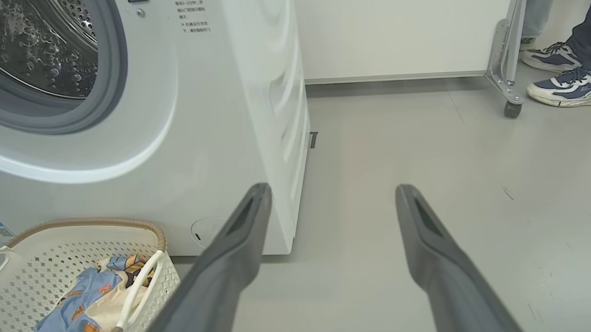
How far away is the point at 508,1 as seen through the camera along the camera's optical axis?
0.79 m

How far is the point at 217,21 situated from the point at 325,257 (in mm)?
426

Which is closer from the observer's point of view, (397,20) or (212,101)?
(212,101)

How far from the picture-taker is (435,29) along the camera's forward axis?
0.85 meters

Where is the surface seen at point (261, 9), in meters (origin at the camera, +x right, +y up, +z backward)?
(-0.044, 0.207, -0.420)

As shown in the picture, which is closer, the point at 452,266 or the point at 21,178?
the point at 452,266

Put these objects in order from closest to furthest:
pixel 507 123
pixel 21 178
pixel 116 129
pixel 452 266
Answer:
pixel 452 266
pixel 116 129
pixel 21 178
pixel 507 123

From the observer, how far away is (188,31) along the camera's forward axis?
12.68 inches

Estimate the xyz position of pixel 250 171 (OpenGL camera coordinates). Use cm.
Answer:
(-5.9, -0.7, -43.4)

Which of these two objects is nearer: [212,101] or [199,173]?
[212,101]

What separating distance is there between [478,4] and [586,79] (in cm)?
37.7

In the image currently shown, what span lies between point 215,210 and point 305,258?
7.60 inches

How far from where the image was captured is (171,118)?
392mm

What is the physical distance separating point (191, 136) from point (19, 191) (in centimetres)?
32.5

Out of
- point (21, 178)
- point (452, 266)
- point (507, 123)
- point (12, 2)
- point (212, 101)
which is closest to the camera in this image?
point (452, 266)

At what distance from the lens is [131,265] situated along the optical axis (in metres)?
0.54

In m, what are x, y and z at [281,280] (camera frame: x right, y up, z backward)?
(-0.023, -0.197, -0.559)

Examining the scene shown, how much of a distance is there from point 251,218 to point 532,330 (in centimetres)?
54.1

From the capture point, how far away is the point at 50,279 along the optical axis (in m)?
0.57

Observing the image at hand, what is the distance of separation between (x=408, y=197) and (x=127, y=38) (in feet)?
1.19

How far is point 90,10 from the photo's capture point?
0.33 m

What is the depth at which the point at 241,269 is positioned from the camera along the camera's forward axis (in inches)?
3.15

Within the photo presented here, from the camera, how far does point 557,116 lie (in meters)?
0.81
